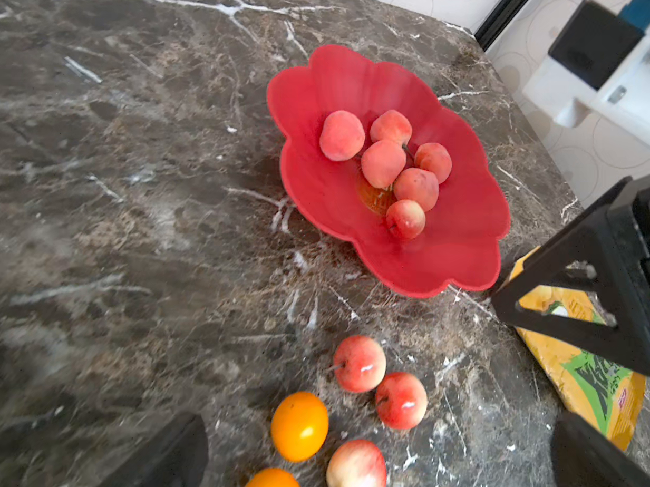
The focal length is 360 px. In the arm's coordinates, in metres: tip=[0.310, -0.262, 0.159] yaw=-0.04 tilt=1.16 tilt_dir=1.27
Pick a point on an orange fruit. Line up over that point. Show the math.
Orange fruit: at (299, 425)
Spot straight below the gripper: (245, 468)
Gap right in the picture ≈ 0.020 m
Gap up in the picture ≈ 0.019 m
Picture right, in the arm's axes = (cos(yaw), sin(yaw)) = (cos(-0.04), sin(-0.04)) = (0.999, -0.040)
Picture up, in the arm's axes = (-sin(yaw), cos(yaw)) = (0.040, 0.999)
Move = gap right × picture right + gap up × picture up = 0.020 × (0.999, -0.040) + 0.019 × (0.040, 0.999) = (0.021, 0.018) m
Target = tip + move = (0.310, -0.262) + (0.021, 0.018) = (0.331, -0.244) m
Length of the move = √(0.021² + 0.018²) = 0.028 m
Lined up already (within 0.02 m)? 0.028 ≥ 0.02, so no
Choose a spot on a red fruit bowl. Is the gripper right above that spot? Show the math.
Red fruit bowl: at (454, 253)
Spot straight below the gripper: (245, 468)
Gap right in the picture ≈ 0.157 m
Gap up in the picture ≈ 0.167 m
Picture right, in the arm's axes = (cos(yaw), sin(yaw)) = (cos(-0.04), sin(-0.04)) = (0.999, -0.040)
Picture up, in the arm's axes = (-sin(yaw), cos(yaw)) = (0.040, 0.999)
Move = gap right × picture right + gap up × picture up = 0.157 × (0.999, -0.040) + 0.167 × (0.040, 0.999) = (0.164, 0.161) m
Target = tip + move = (0.310, -0.262) + (0.164, 0.161) = (0.474, -0.101) m
Length of the move = √(0.164² + 0.161²) = 0.230 m
Lined up (within 0.02 m)? 0.230 ≥ 0.02, so no
